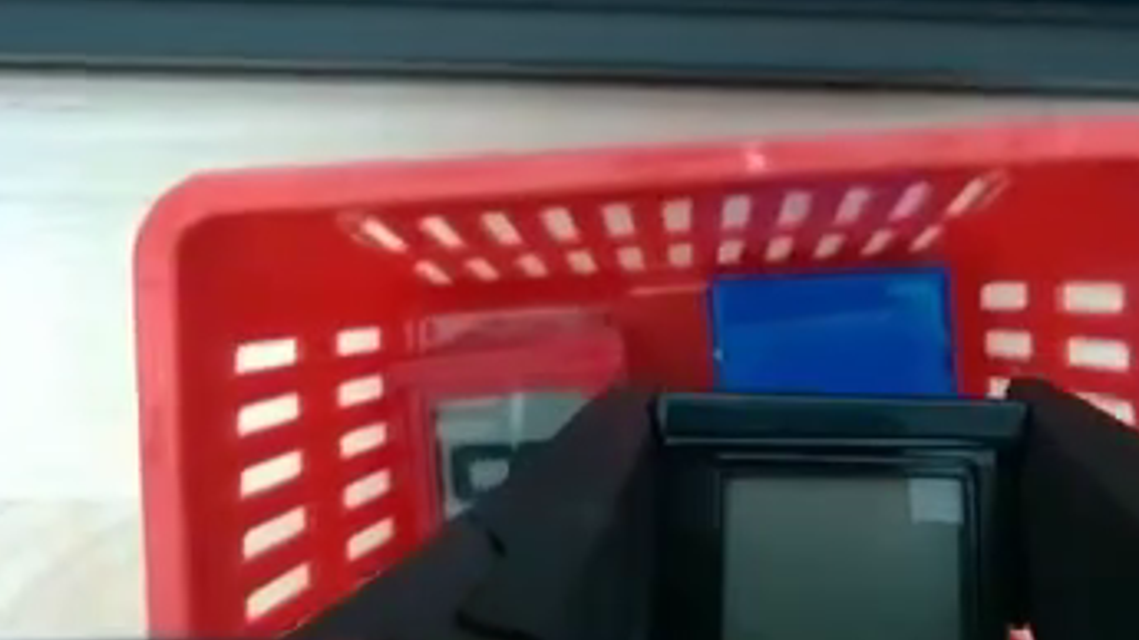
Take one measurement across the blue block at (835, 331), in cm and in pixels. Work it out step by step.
Physical size: about 3.3 cm
Opposite edges: (711, 331), (949, 331)
Size in pixels = 949 - 711 = 238 px
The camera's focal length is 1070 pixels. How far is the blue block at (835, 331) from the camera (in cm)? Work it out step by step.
Distance from the camera = focal length * physical size / size in pixels = 1070 * 3.3 / 238 = 14.8 cm
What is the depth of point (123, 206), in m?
0.17
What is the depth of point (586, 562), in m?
0.07
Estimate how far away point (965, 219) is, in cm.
13.5
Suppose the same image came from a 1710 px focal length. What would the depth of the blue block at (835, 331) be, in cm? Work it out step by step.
Distance from the camera = focal length * physical size / size in pixels = 1710 * 3.3 / 238 = 23.7 cm
